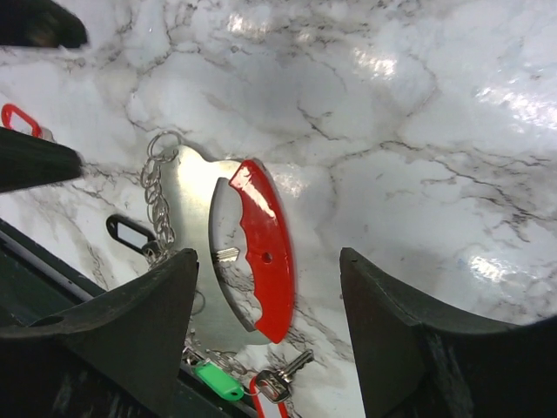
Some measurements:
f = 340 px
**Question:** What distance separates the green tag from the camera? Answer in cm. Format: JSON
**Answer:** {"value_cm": 25.7}

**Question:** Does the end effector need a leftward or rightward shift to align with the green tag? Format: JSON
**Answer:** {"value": "left"}

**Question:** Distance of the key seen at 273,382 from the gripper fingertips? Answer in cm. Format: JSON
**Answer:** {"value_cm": 13.0}

